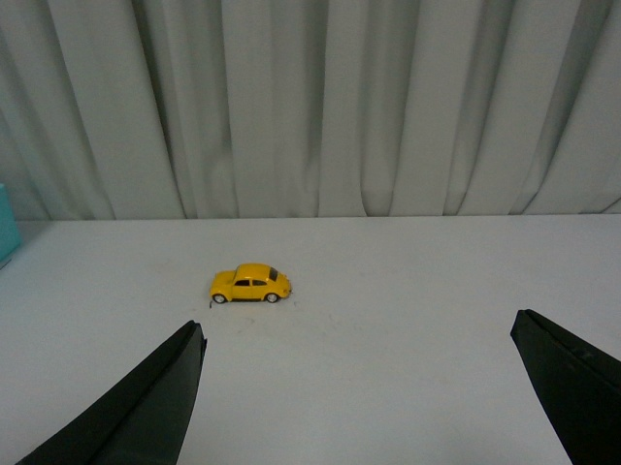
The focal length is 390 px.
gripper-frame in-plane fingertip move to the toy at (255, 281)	3.0 inches to the left, 8.4 inches down
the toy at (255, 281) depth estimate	18.5 inches
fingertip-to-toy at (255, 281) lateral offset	3.0 inches to the left
